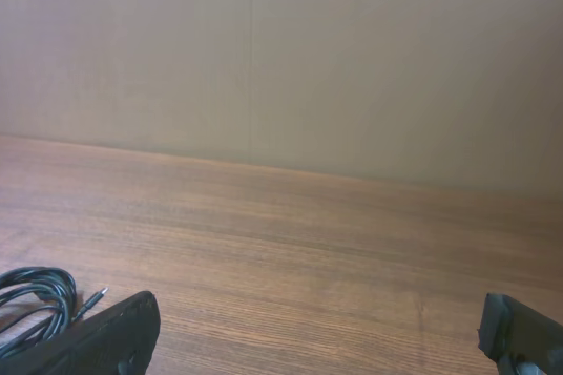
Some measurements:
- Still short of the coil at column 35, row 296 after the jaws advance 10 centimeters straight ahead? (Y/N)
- Y.
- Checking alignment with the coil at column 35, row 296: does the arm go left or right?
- left
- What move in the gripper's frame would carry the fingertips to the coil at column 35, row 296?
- Left: 27.9 centimeters, down: 16.0 centimeters and forward: 17.6 centimeters.
